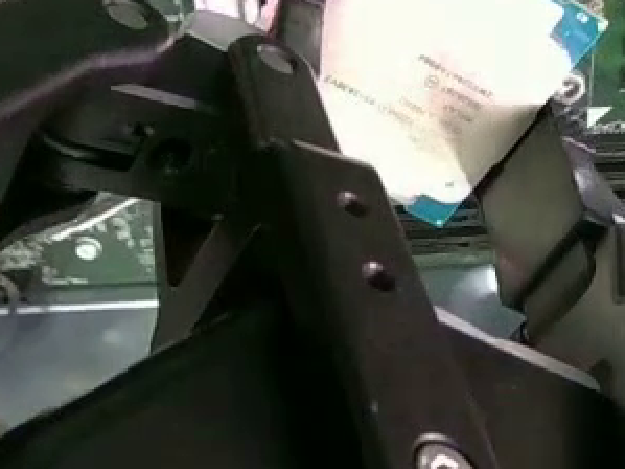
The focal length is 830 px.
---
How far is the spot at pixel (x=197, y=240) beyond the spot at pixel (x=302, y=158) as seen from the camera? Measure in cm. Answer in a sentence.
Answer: Relative to the camera, the spot at pixel (x=197, y=240) is deeper than the spot at pixel (x=302, y=158) by 2.0 centimeters.
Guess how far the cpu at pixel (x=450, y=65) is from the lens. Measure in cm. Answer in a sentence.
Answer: The camera sees the cpu at pixel (x=450, y=65) at a depth of 14.0 centimeters.
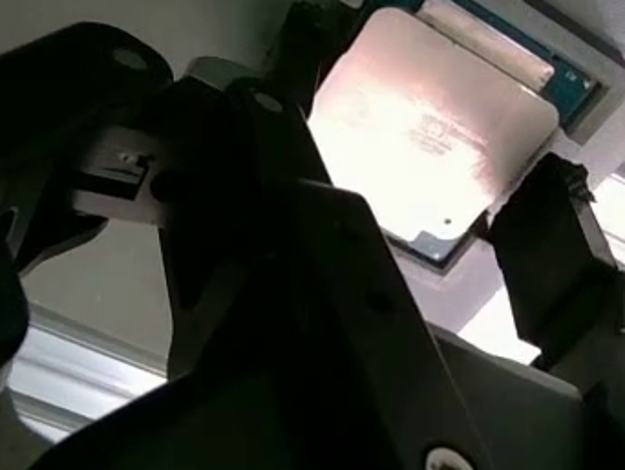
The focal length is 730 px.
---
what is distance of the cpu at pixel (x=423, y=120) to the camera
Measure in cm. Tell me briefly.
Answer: The depth of the cpu at pixel (x=423, y=120) is 13.8 centimeters.
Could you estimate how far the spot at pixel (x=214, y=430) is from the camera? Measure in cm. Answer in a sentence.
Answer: Measured from the camera, the spot at pixel (x=214, y=430) is 6.9 centimeters away.
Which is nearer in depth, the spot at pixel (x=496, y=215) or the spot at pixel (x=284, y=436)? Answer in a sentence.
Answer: Depth-wise, of the spot at pixel (x=496, y=215) and the spot at pixel (x=284, y=436), the nearer is the spot at pixel (x=284, y=436).
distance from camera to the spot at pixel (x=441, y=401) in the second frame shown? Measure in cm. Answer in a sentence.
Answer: The estimated depth of the spot at pixel (x=441, y=401) in the second frame shown from the camera is 7.1 centimeters.
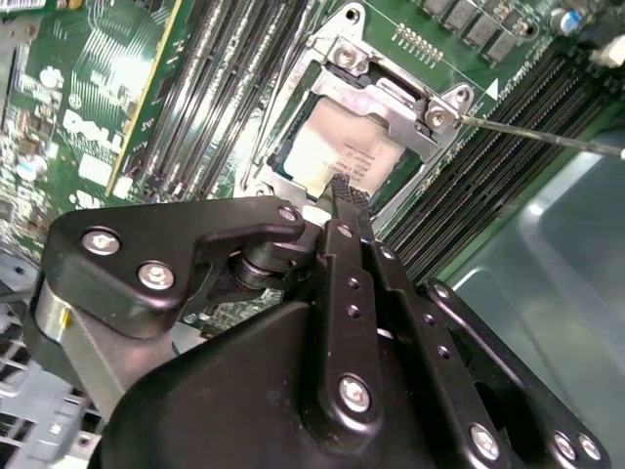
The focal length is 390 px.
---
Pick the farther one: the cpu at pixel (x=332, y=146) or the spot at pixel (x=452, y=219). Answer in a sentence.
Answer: Checking the cpu at pixel (x=332, y=146) against the spot at pixel (x=452, y=219), the farther from the camera turns out to be the spot at pixel (x=452, y=219).
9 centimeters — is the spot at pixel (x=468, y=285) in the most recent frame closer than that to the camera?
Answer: No.
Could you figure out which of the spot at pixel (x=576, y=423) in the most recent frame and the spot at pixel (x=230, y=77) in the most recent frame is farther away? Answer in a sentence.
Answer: Between the spot at pixel (x=576, y=423) in the most recent frame and the spot at pixel (x=230, y=77) in the most recent frame, the object deeper in the scene is the spot at pixel (x=230, y=77) in the most recent frame.
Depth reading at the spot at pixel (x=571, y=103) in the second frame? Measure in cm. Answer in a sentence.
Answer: The spot at pixel (x=571, y=103) in the second frame is at a depth of 13.5 centimeters.
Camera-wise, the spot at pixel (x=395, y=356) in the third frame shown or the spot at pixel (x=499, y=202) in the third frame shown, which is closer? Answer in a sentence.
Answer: Comparing the spot at pixel (x=395, y=356) in the third frame shown and the spot at pixel (x=499, y=202) in the third frame shown, the smaller distance from the camera belongs to the spot at pixel (x=395, y=356) in the third frame shown.
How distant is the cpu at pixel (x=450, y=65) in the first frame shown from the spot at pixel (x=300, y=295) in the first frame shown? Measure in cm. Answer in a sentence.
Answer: The spot at pixel (x=300, y=295) in the first frame shown and the cpu at pixel (x=450, y=65) in the first frame shown sit about 7.5 centimeters from each other.
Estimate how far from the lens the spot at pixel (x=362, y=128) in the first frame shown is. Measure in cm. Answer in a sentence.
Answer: The spot at pixel (x=362, y=128) in the first frame shown sits 14.9 centimeters from the camera.
